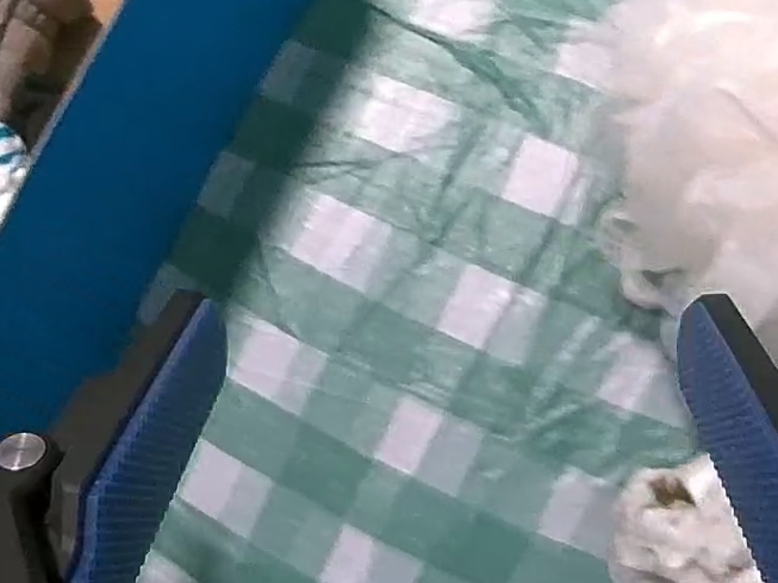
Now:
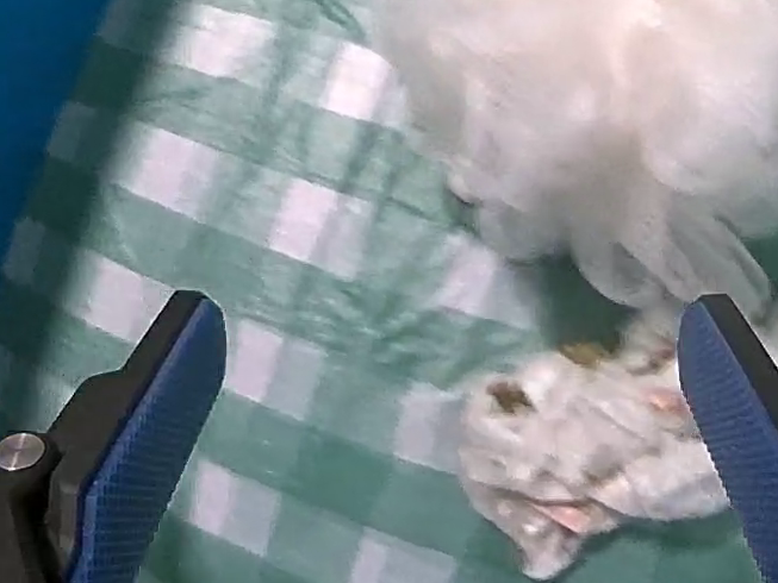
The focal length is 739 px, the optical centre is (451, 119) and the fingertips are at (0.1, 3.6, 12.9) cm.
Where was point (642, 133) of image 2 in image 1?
out of view
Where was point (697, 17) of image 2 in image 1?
out of view
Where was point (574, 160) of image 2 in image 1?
out of view
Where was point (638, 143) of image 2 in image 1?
out of view
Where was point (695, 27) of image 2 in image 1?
out of view
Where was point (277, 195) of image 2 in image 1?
[450, 278]
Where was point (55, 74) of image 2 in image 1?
[216, 123]
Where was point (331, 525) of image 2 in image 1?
out of view
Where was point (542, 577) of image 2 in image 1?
out of view
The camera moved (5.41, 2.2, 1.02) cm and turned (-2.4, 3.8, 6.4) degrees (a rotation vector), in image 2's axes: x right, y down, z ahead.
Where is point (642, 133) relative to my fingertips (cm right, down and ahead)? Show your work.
In image 1: out of view, so can't triangulate
Estimated depth ≈ 16.9 cm
Right of the camera = (x - centre x) · depth / focal length = (642 - 451) · 16.9 / 739 = 4.4 cm
Down from the camera = (y - centre y) · depth / focal length = (133 - 119) · 16.9 / 739 = 0.3 cm
From the fingertips = (right, down, depth) - fingertips = (4.4, 0.3, 16.9) - (0.1, 3.6, 12.9) = (4.3, -3.3, 4.0) cm
Between the fingers? no
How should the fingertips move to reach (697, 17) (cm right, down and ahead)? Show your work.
In image 1: out of view, so can't triangulate
Estimated depth ≈ 16.4 cm
Right of the camera ≈ 5.7 cm
Down from the camera ≈ -2.4 cm
From the fingertips = (right, down, depth) - fingertips = (5.7, -2.4, 16.4) - (0.1, 3.6, 12.9) = (5.6, -6.0, 3.5) cm
Between the fingers? no
